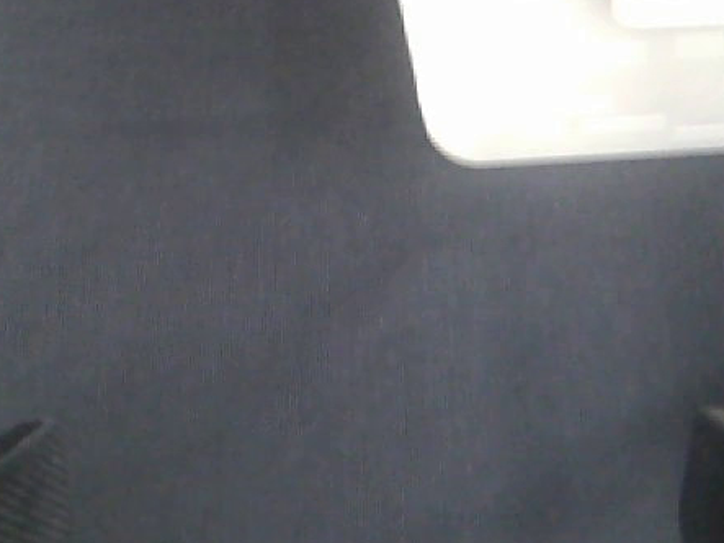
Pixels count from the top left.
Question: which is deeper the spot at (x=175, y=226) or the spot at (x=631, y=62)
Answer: In this photo, of the spot at (x=175, y=226) and the spot at (x=631, y=62), the more distant one is the spot at (x=175, y=226).

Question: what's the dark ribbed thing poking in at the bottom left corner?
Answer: It looks like one of the gripper's fingers.

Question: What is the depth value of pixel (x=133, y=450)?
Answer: Pixel (x=133, y=450) lies at roughly 43 cm from the camera.

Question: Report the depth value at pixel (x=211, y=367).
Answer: From where the picture was taken, pixel (x=211, y=367) is about 43 cm away.

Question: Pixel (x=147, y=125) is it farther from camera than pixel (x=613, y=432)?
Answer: yes

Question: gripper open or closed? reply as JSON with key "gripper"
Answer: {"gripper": "open"}

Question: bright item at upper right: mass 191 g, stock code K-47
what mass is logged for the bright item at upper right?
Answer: Its logged mass is 191 g.

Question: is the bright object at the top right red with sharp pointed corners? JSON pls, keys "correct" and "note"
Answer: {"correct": false, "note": "it's white and its visible corner is rounded"}

